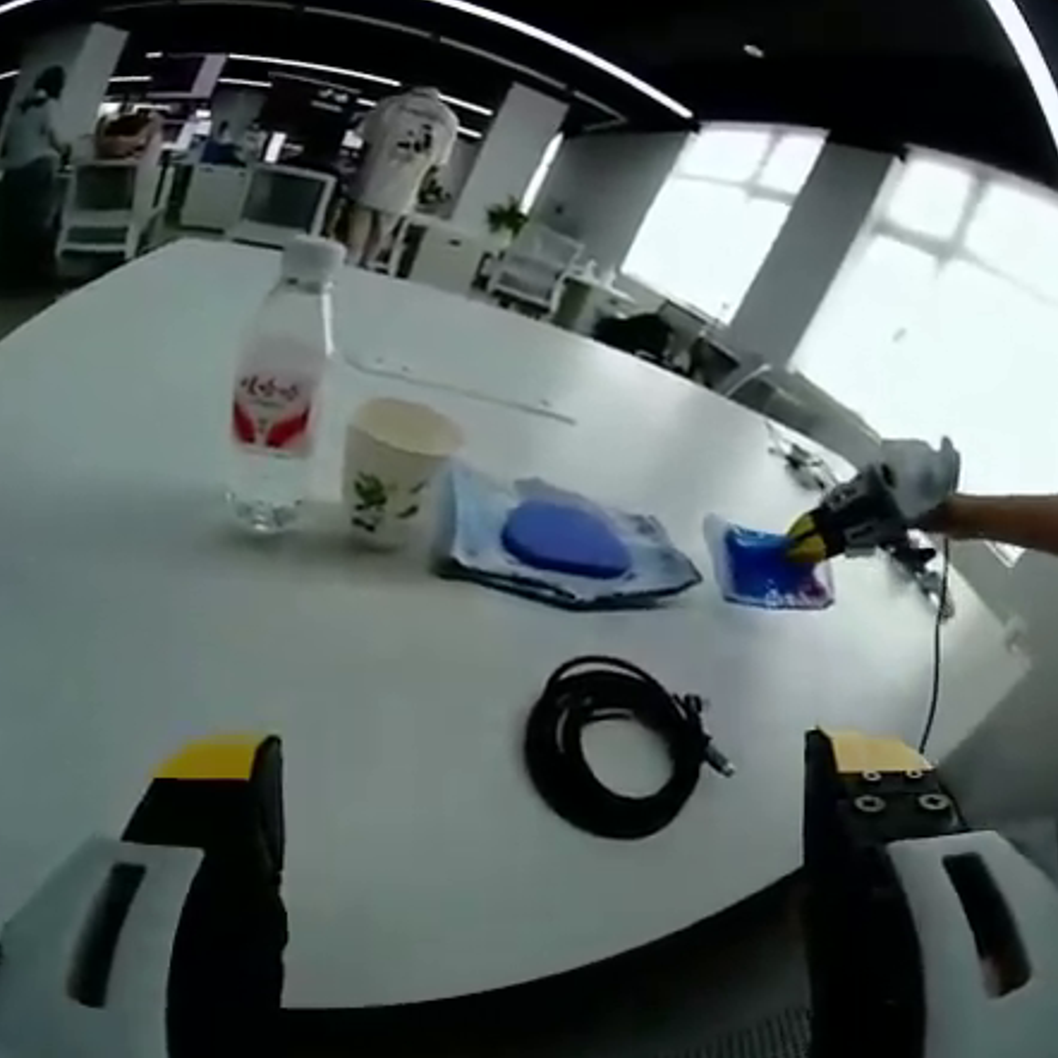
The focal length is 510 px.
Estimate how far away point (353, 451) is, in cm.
28.6
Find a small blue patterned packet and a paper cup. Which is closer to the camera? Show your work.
Small blue patterned packet: pixel (757, 575), depth ~ 42.9 cm
Paper cup: pixel (400, 444), depth ~ 28.4 cm
Compare the depths: 28.4 < 42.9
Answer: paper cup
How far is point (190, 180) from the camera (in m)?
3.023
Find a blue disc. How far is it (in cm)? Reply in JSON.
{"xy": [551, 534], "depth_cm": 39.1}
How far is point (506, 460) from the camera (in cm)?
49.4
